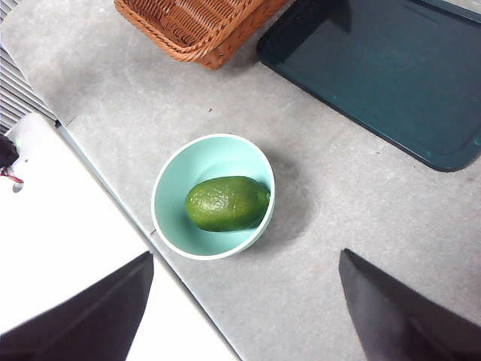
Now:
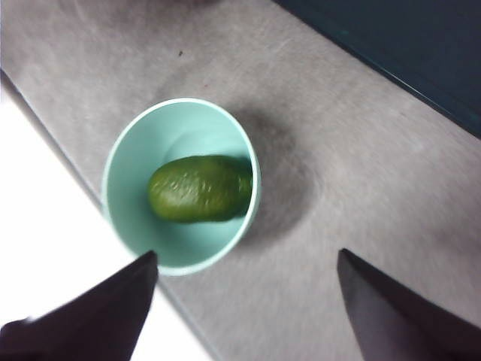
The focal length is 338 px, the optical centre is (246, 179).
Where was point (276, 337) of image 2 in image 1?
[285, 326]
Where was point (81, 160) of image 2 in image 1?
[121, 188]
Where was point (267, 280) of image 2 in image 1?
[277, 279]
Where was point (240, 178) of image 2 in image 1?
[259, 192]
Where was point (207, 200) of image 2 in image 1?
[235, 205]
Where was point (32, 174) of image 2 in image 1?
[75, 199]
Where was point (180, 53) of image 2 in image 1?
[210, 110]
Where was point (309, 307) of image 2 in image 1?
[311, 299]
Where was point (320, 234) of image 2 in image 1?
[319, 240]
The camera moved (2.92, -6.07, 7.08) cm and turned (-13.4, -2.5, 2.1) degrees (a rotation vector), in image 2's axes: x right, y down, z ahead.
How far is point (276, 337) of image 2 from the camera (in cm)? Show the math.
Same point in image 1: (285, 326)
Lens distortion: small
Without the rotation = (285, 326) rotated by (13.4, 2.5, -2.1) degrees = (301, 238)
Disparity in y = 238 - 337 = -99 px
Pixels from centre = 238 - 179 = 59 px
Depth = (focal length * move down - pixels from centre * move ahead) / disparity = (338 * (-6.07) - 59 * 7.08) / (-99) = (-2051.66 - 417.72) / (-99) = -2469.38 / (-99) = 24.9 cm
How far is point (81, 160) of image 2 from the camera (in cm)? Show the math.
Same point in image 1: (121, 188)
Lens distortion: small
Without the rotation = (121, 188) rotated by (13.4, 2.5, -2.1) degrees = (134, 113)
Disparity in x = 134 - 81 = 53 px
Pixels from centre = 134 - 246 = -112 px
Depth = (focal length * move right - pixels from centre * move ahead) / disparity = (338 * 2.92 - (-112) * 7.08) / 53 = (986.96 - (-792.96)) / 53 = 1779.92 / 53 = 33.6 cm
